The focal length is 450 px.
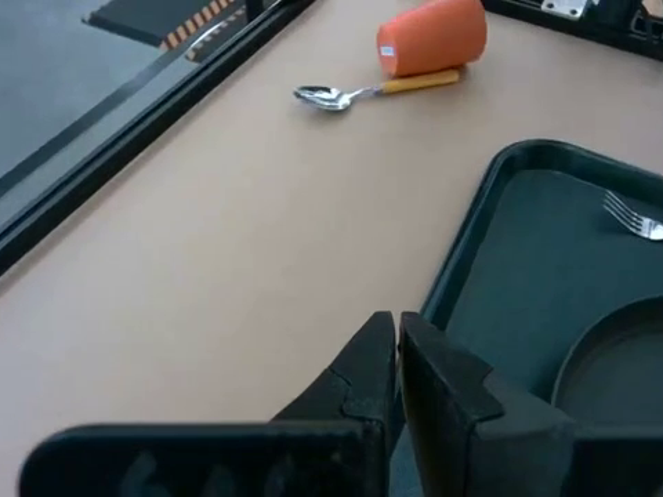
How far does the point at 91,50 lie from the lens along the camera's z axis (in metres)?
2.150

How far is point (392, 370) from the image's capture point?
74 millimetres

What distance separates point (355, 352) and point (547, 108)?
0.487 meters

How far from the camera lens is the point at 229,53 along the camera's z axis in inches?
19.93

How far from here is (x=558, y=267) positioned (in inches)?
14.00

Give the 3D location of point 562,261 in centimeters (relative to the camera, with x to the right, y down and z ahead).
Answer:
(19.1, 1.1, 35.8)

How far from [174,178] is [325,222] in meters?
0.147

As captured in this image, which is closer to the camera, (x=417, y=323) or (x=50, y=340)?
(x=417, y=323)

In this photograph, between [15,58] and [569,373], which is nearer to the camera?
[569,373]

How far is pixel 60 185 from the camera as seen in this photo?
39.3cm

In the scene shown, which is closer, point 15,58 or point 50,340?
point 50,340

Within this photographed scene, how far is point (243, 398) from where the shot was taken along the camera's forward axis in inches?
11.80

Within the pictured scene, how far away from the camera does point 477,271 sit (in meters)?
0.355

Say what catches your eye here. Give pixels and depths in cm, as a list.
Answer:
- spoon [359,93]: 48.3 cm

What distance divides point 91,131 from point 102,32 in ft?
2.486

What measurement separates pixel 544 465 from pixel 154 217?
0.394 metres

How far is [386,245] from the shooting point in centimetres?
37.2

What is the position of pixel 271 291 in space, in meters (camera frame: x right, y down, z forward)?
(-0.046, 0.034, 0.347)
